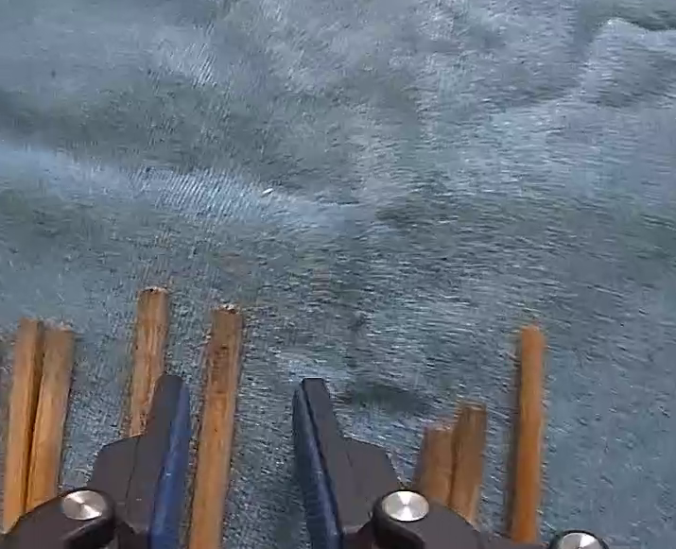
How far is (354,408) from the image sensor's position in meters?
0.133

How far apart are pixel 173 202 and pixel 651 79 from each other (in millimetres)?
146

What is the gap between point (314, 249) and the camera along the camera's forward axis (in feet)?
0.471

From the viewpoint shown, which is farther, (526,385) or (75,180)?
(75,180)

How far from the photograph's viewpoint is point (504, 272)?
0.139 metres

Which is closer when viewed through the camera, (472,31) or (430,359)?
(430,359)

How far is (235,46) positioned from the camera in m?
0.163

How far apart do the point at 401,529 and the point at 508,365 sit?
0.219ft

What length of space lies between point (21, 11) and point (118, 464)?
0.580ft

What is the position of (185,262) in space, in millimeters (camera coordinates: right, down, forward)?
(-39, -3, 145)

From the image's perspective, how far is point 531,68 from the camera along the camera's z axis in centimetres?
15.4

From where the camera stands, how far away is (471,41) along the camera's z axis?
0.158m

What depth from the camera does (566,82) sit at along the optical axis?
6.00 inches

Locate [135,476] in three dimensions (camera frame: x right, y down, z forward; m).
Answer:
(-0.032, 0.034, 0.087)

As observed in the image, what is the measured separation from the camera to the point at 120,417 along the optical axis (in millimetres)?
135

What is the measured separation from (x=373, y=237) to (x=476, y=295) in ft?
0.095

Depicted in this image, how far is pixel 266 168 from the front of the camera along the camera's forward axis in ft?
0.495

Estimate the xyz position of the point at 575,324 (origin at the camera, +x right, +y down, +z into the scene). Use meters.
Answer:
(0.059, 0.013, 0.134)

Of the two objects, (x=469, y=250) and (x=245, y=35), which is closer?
(x=469, y=250)

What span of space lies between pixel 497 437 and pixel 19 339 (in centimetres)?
12.5

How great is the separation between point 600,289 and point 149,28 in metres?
0.154
